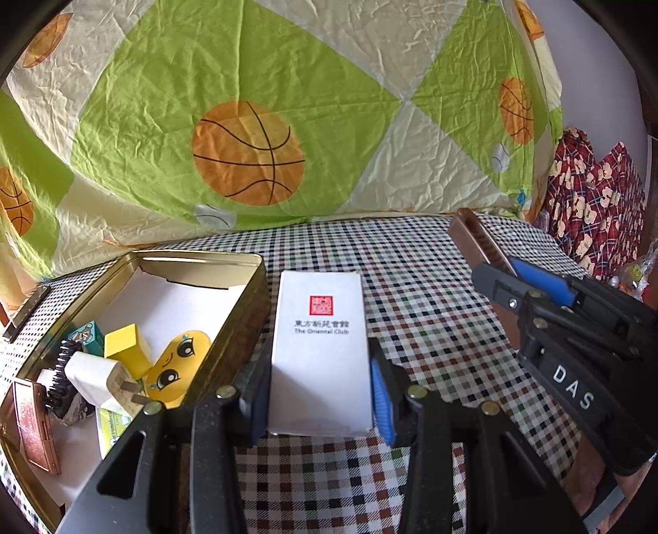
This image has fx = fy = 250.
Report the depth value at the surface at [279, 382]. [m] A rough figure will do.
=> 0.09 metres
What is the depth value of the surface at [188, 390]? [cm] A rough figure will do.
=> 11 centimetres
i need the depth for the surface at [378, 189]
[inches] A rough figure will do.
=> 15 inches
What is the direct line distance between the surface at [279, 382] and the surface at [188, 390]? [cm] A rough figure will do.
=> 6 centimetres
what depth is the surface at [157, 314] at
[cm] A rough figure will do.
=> 22 centimetres
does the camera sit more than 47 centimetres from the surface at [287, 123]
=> no
